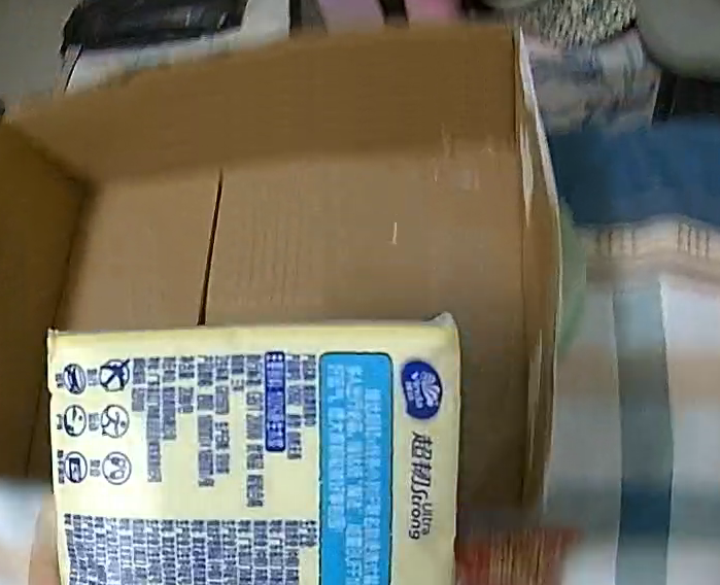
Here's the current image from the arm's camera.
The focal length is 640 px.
What's the range from the camera to point (418, 168)?
0.398 m

Okay, point (216, 289) versus point (69, 389): which one's closer to the camera?
point (69, 389)

the depth at point (616, 482)?
0.295 m

